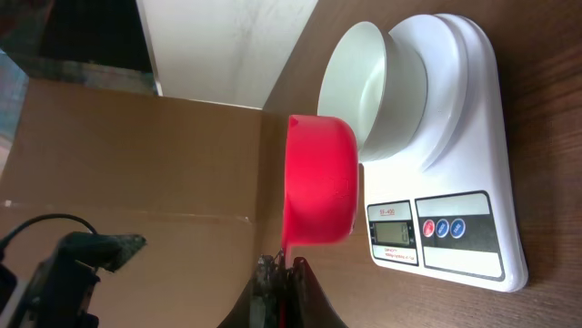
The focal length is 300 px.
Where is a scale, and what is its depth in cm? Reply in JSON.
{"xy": [443, 236], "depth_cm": 22.0}
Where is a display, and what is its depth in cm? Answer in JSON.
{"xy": [391, 231], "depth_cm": 27.9}
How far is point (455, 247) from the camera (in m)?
0.210
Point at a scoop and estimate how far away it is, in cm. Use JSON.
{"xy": [320, 204], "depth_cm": 10.5}
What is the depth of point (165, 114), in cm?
102.2
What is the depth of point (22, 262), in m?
0.819
